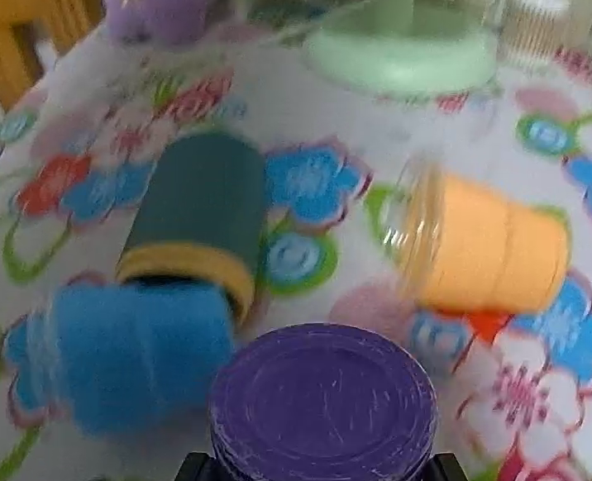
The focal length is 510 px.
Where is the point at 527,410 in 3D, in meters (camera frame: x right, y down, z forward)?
(0.111, 0.078, 0.215)

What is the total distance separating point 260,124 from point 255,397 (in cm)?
29.8

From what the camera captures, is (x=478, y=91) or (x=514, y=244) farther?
(x=478, y=91)

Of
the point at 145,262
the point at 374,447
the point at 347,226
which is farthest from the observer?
the point at 347,226

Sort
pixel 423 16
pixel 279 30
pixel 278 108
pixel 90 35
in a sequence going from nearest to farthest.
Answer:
pixel 278 108, pixel 423 16, pixel 279 30, pixel 90 35

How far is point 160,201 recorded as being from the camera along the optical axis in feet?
0.809

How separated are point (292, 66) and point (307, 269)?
9.05 inches

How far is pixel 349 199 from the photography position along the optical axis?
31.4 cm

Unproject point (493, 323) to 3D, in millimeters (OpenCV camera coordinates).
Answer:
(102, 41, 248)

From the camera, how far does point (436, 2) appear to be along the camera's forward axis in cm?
48.5

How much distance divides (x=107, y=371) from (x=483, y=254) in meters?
0.163

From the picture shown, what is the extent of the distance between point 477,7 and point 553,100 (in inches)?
6.08

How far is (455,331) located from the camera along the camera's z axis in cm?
24.6

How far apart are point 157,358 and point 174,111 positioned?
0.860ft

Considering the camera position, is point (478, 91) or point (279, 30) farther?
point (279, 30)

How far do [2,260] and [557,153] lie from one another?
0.401 m

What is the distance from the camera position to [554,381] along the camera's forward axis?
22.3cm

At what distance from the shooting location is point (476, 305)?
22.9 centimetres

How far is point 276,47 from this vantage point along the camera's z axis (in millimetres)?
459

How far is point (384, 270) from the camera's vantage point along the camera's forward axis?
0.275 m

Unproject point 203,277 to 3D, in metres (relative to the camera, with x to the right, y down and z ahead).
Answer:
(-0.040, 0.015, 0.218)

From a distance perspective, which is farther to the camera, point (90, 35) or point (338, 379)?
point (90, 35)

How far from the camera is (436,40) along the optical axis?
0.413 meters
